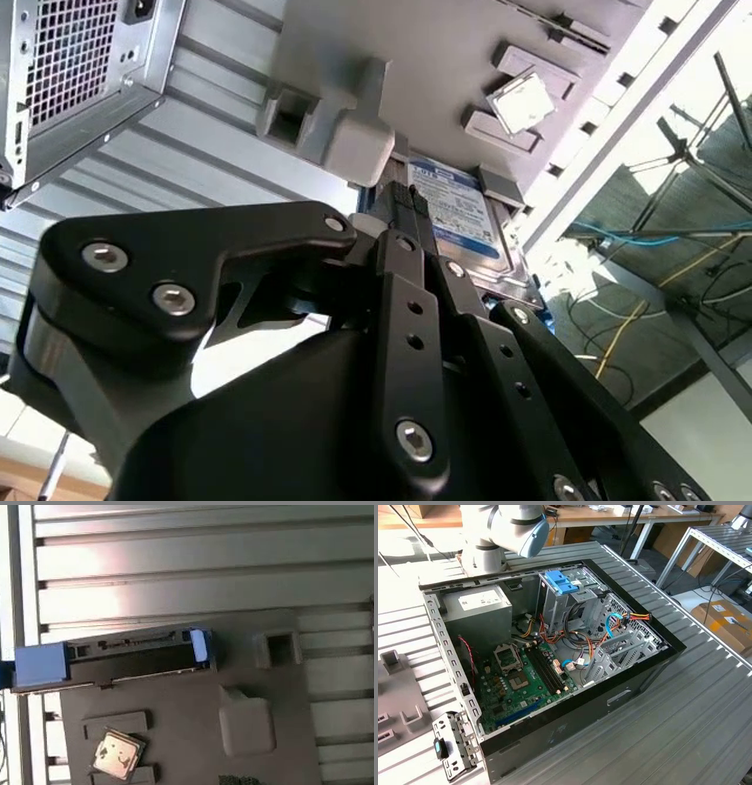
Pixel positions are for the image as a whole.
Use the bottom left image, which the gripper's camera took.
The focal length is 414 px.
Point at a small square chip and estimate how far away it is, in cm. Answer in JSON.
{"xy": [116, 754], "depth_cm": 35.0}
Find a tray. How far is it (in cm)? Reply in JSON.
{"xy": [190, 715], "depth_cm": 36.4}
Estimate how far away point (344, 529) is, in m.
0.382
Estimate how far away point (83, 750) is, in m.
0.359
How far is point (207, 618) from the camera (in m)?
0.377
